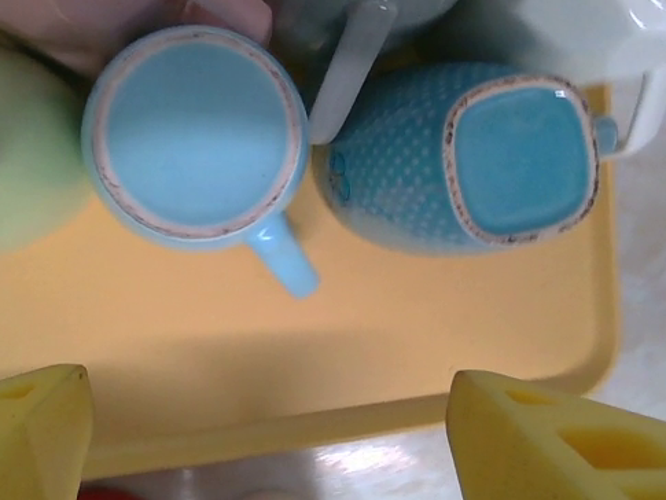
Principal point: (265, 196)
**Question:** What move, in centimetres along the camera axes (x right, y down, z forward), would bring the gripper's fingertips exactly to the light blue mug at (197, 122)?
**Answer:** (-1.9, -5.4, 5.3)

